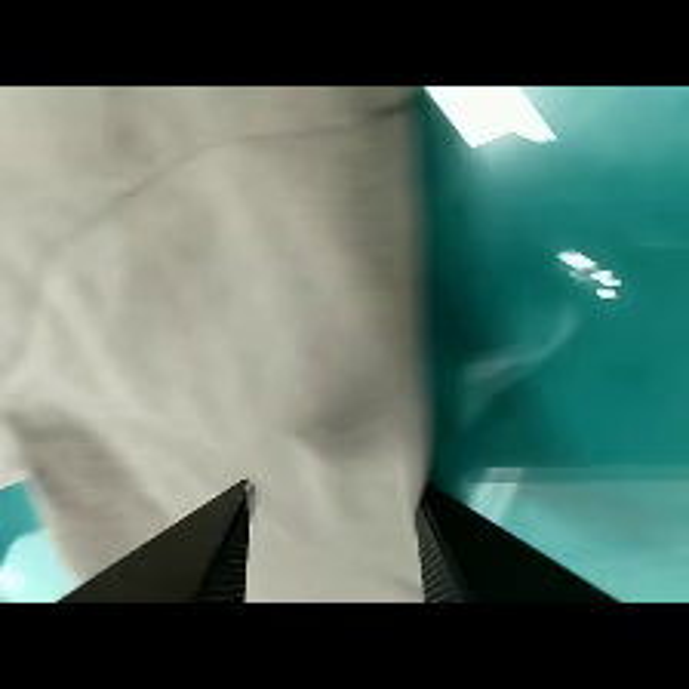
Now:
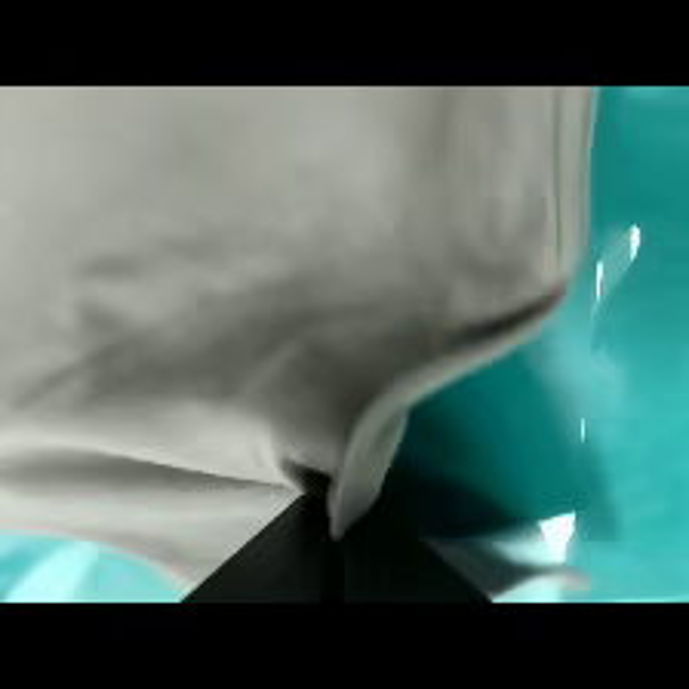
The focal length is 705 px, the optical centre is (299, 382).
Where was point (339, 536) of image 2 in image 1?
on the gripper
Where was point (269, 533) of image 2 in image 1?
on the gripper
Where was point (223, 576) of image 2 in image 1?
on the gripper
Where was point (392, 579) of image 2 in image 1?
on the gripper
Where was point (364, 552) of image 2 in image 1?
on the gripper
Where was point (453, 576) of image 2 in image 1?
on the gripper
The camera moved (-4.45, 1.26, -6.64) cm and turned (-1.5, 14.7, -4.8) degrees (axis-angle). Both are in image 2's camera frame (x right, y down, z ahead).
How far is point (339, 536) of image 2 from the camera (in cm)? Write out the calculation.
Match in image 1: it moves with the camera, so can't triangulate
Depth ≈ 14.1 cm
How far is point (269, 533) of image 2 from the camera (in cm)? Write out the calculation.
Match in image 1: it moves with the camera, so can't triangulate
Depth ≈ 13.2 cm
